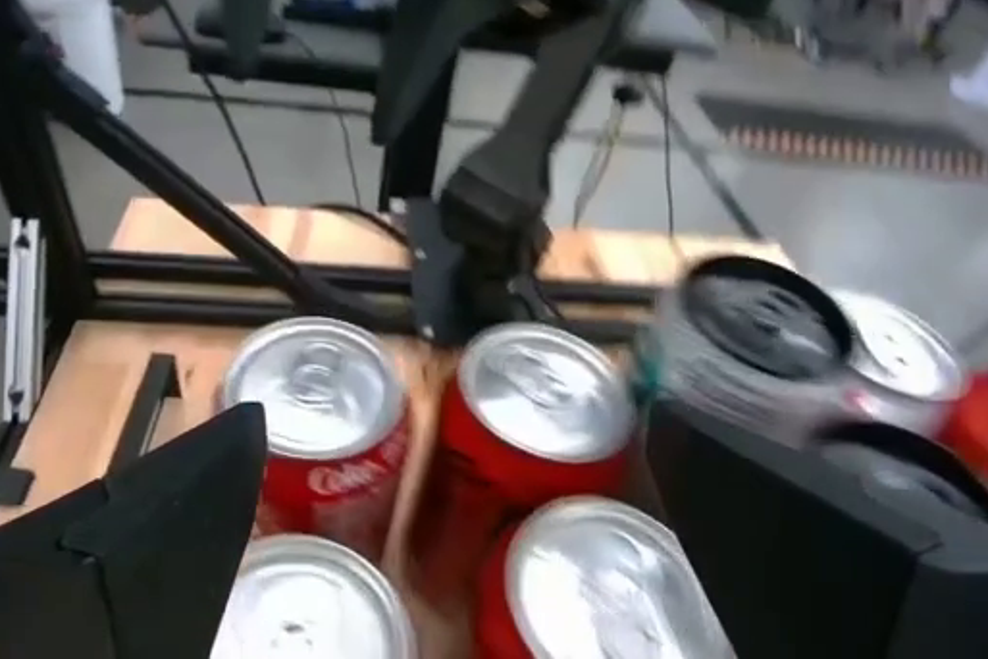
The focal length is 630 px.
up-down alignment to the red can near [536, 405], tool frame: Down by 4.1 centimetres.
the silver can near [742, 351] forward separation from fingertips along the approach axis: 7.3 centimetres.
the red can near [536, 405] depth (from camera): 20.0 centimetres.
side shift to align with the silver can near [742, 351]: Right by 9.0 centimetres.
